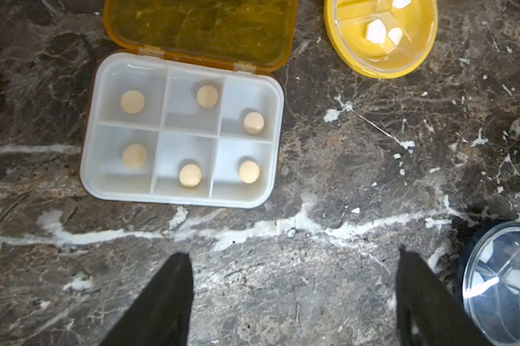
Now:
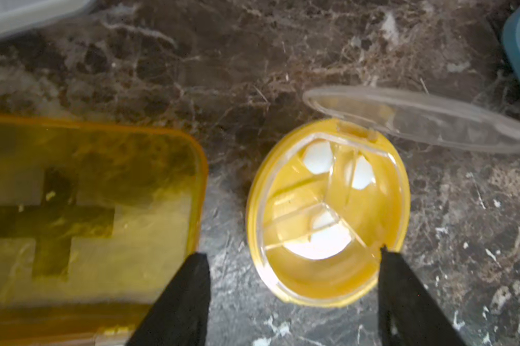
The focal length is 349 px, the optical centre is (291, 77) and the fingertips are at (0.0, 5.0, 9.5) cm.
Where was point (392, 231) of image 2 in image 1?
[425, 39]
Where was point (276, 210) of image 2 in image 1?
[342, 15]
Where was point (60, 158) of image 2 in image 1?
out of view
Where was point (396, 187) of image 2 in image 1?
[426, 5]
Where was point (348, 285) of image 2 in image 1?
[396, 65]
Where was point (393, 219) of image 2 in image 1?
[425, 31]
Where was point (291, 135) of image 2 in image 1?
out of view
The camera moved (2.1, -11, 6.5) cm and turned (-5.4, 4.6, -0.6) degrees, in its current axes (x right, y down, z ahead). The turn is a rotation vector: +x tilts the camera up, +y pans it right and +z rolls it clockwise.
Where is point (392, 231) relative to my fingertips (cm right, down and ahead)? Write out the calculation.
Same point in image 1: (425, 39)
Lens distortion: small
Corrected for the turn = (425, 39) rotated by (5.4, -4.6, 0.6) degrees = (396, 8)
Parallax in y = 8 − 231 = -223 px
Pixels from centre = 8 − 77 = -69 px
Depth = (focal length × move down − pixels from centre × move ahead) / parallax = (349 × (-11) − (-69) × 6.5) / (-223) = (-3839 − (-448.5)) / (-223) = -3390.5 / (-223) = 15.2 cm
Right of the camera ≈ 4.4 cm
Down from the camera ≈ 6.3 cm
From the fingertips = (right, down, depth) − fingertips = (4.4, 6.3, 15.2) − (0.0, 5.0, 9.5) = (4.4, 1.3, 5.7) cm
Would closing now pinch that exact spot? no
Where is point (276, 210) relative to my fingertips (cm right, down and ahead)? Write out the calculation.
Same point in image 1: (342, 15)
Lens distortion: small
Corrected for the turn = (342, 15) rotated by (5.4, -4.6, 0.6) degrees = (315, -19)
Parallax in y = -19 − 210 = -229 px
Pixels from centre = -19 − 77 = -96 px
Depth = (focal length × move down − pixels from centre × move ahead) / parallax = (349 × (-11) − (-96) × 6.5) / (-229) = (-3839 − (-624)) / (-229) = -3215 / (-229) = 14.0 cm
Right of the camera ≈ -0.6 cm
Down from the camera ≈ 5.0 cm
From the fingertips = (right, down, depth) − fingertips = (-0.6, 5.0, 14.0) − (0.0, 5.0, 9.5) = (-0.6, 0.0, 4.5) cm
Would closing now pinch that exact spot? no
